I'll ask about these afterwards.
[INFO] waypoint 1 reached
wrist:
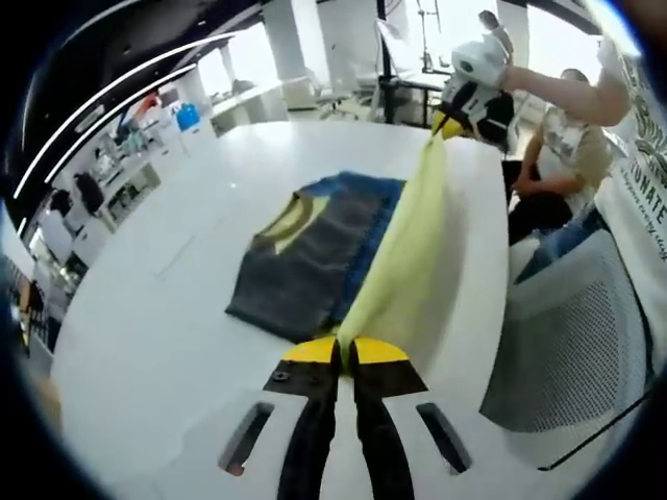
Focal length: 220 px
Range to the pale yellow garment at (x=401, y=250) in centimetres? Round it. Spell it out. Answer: Sixteen centimetres.
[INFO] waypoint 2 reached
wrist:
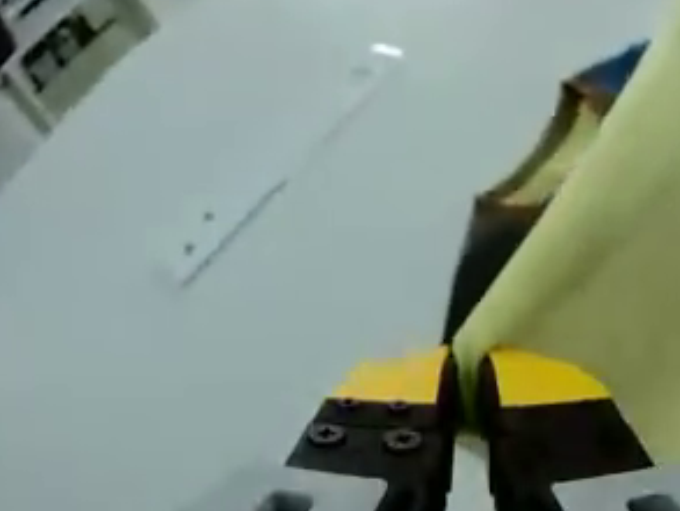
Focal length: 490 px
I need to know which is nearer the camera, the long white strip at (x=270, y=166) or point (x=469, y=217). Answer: Point (x=469, y=217).
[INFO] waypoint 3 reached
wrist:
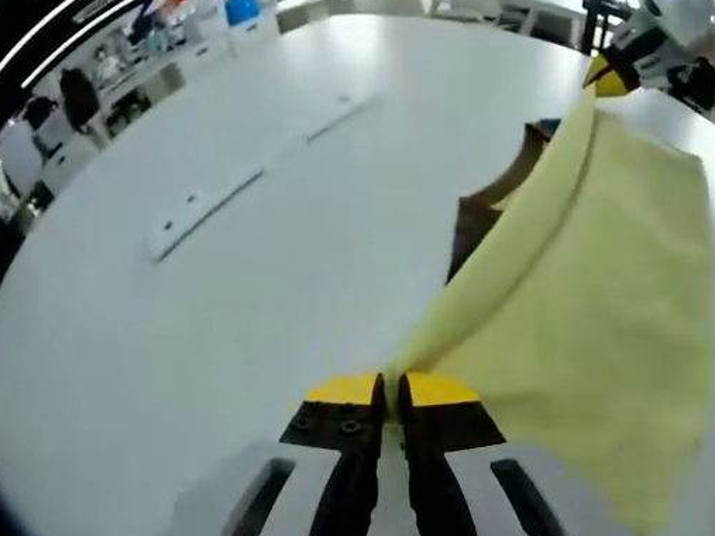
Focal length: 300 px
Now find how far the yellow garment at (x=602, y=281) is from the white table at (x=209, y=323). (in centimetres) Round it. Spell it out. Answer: Twenty-four centimetres.
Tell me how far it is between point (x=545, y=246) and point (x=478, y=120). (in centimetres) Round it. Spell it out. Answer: Sixteen centimetres.
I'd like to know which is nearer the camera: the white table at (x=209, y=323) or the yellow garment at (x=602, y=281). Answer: The yellow garment.
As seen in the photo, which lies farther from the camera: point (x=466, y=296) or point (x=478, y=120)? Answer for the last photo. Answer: Point (x=478, y=120).
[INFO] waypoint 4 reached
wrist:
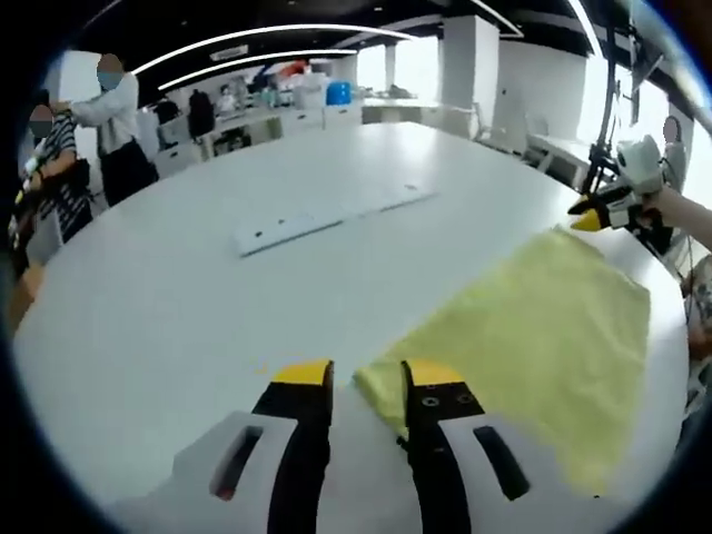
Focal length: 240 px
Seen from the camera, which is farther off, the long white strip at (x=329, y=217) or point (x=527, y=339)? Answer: The long white strip at (x=329, y=217).
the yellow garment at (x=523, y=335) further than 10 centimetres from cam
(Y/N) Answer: Y.
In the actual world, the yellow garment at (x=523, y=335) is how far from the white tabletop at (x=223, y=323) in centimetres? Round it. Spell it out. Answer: Twenty-five centimetres.
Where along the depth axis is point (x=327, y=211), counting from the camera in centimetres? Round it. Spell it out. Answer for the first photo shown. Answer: Thirty-eight centimetres.
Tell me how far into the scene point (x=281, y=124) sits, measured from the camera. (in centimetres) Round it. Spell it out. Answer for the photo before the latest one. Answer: Thirty centimetres.
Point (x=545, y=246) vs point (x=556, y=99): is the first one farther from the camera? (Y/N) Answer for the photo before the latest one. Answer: N.
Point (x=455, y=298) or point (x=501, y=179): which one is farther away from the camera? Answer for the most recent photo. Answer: Point (x=501, y=179).
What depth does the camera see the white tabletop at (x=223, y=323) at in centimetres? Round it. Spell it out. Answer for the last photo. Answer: Seventeen centimetres.
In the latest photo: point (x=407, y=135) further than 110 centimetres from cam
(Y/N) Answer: N.
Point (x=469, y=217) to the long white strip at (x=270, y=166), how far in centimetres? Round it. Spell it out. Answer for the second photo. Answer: Twenty centimetres.
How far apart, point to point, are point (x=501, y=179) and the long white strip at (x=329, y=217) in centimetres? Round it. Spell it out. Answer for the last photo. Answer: Thirty-seven centimetres.
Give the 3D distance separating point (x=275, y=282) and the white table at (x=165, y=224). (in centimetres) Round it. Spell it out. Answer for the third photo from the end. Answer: Sixteen centimetres.
